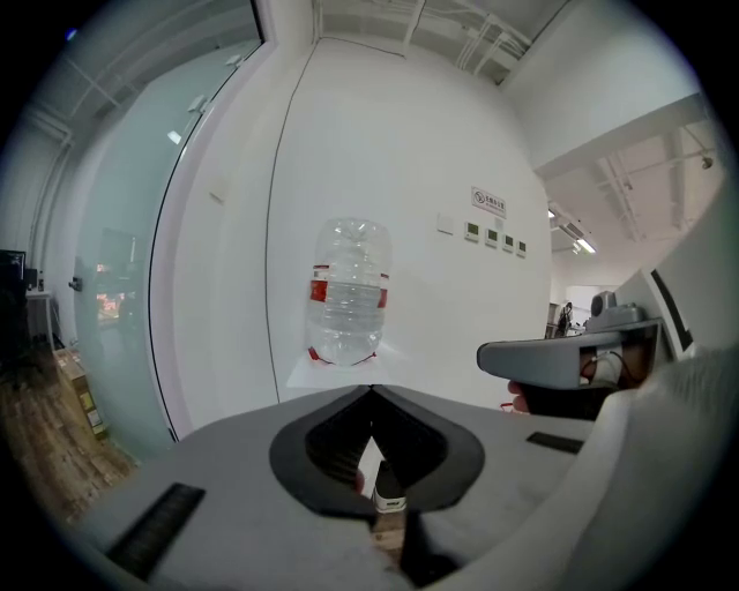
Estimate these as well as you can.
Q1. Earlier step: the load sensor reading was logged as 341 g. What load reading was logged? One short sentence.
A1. The logged load reading was 341 g.

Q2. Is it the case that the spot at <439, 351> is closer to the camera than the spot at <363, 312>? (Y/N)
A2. N

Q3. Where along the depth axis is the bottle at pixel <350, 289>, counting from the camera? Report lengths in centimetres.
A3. about 46.5 centimetres

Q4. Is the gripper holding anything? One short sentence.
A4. No, nothing can be seen held between the gripper's jaws.

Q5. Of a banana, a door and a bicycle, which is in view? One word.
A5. Door

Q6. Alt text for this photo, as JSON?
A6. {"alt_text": "Fisheye view past a robot gripper toward a large clear water jug by a white wall, with a frosted glass door on the left."}

